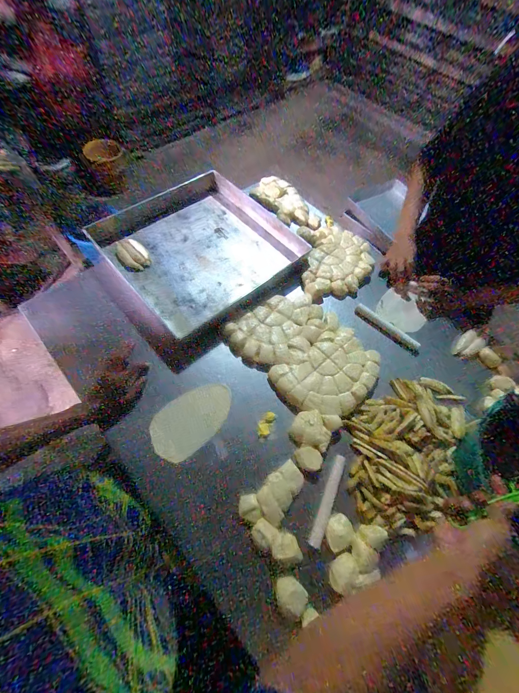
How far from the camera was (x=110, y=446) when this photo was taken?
55.0 centimetres

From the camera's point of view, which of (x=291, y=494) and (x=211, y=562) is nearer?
(x=211, y=562)

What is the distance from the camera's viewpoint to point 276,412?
2.014 ft

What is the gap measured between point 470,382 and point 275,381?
47.9 centimetres

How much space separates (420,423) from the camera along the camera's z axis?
58.4cm

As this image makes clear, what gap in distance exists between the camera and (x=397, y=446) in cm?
57.0

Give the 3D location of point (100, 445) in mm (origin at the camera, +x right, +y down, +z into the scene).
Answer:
(-312, 194, 544)

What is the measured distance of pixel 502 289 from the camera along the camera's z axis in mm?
692

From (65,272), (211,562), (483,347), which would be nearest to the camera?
(211,562)

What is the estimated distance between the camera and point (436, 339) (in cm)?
72.2

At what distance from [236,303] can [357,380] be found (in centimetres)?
34.1

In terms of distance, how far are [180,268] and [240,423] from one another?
0.458 metres

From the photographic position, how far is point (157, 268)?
0.774 meters

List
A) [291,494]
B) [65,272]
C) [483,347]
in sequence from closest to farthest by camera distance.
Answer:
[291,494], [65,272], [483,347]

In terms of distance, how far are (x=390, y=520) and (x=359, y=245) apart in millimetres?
691

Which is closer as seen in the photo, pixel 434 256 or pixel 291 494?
pixel 291 494

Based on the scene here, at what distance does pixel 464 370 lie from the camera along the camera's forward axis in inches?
27.06

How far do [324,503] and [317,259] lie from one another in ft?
2.011

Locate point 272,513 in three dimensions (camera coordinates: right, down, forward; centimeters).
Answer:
(2.3, 31.1, 51.5)

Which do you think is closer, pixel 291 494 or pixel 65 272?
pixel 291 494

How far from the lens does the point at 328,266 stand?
783mm

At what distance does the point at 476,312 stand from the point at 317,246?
456 millimetres

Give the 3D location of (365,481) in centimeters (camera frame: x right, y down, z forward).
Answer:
(21.1, 27.0, 55.2)
